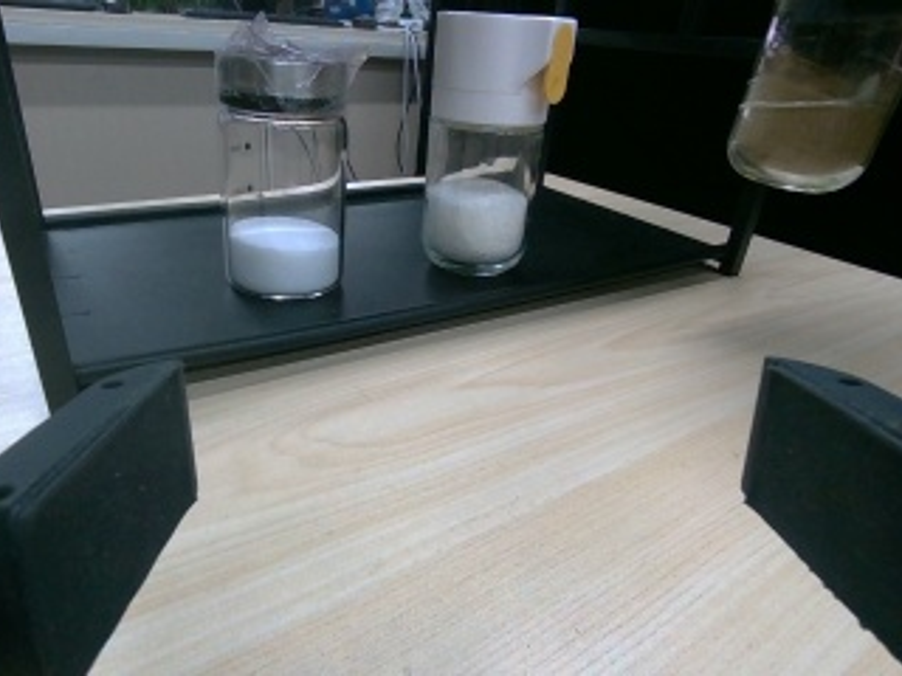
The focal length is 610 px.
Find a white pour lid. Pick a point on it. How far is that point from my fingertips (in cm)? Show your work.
Where the fingertips would meet: at (475, 373), depth: about 11.2 cm
White pour lid: at (500, 52), depth: about 27.6 cm
Forward = object depth - fingertip depth = 27.6 - 11.2 = 16.4 cm
Right of the fingertips: about 2.7 cm
Down from the fingertips: about -13.6 cm
Total distance = sqrt(forward^2 + right^2 + down^2) = sqrt(16.4^2 + 2.7^2 + (-13.6)^2) = 21.5 cm
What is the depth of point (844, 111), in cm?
25.1
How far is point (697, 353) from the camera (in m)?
0.297
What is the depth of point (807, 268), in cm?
42.4
